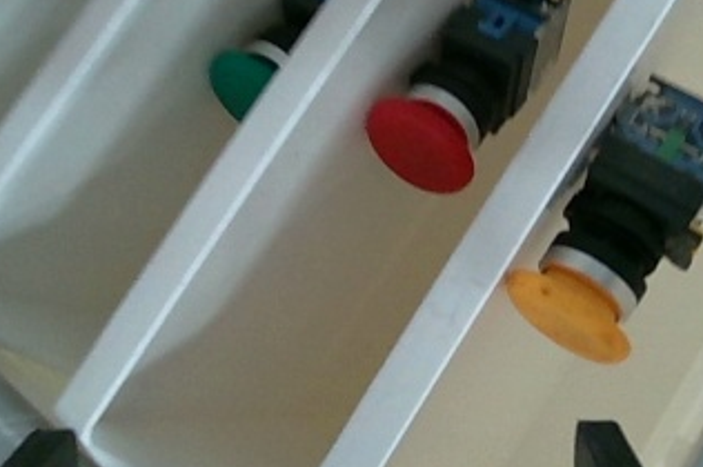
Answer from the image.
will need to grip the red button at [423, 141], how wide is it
approx. 3.6 centimeters
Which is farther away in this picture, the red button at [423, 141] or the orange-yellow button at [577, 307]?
the red button
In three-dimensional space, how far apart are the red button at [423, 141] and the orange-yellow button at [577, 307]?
approx. 6.7 centimeters
